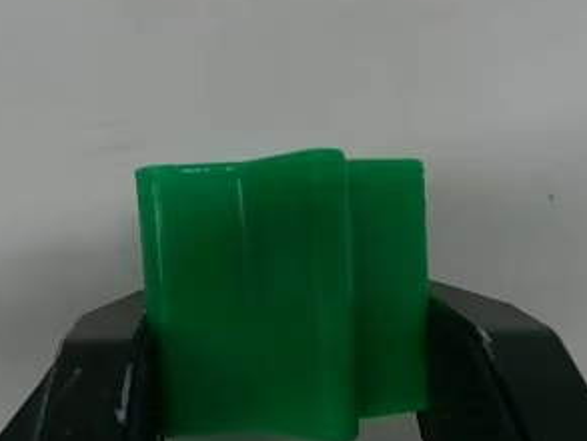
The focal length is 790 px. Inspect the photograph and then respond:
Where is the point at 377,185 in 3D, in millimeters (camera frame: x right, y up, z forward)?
(9, 4, 85)

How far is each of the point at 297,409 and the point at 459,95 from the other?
2.15 inches

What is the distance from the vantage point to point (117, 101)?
103 mm

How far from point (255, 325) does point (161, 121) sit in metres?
0.035

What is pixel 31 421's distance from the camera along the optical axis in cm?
6.6

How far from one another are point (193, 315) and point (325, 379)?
15 millimetres

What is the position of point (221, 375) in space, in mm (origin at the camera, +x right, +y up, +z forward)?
(-8, -16, 82)

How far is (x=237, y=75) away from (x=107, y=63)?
0.058 ft

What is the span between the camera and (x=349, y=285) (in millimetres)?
82

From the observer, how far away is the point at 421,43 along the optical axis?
11.4 centimetres

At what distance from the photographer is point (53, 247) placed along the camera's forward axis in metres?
0.099

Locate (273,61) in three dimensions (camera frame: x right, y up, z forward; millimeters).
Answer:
(-3, 22, 108)

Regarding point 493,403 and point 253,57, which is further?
point 253,57

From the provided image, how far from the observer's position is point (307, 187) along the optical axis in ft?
0.264

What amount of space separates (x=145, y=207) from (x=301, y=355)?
0.023 meters

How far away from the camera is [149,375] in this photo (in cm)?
7.8

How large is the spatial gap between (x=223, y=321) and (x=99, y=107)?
3.8 cm

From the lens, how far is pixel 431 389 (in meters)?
0.086

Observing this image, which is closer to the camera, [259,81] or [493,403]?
[493,403]

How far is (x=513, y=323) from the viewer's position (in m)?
0.079
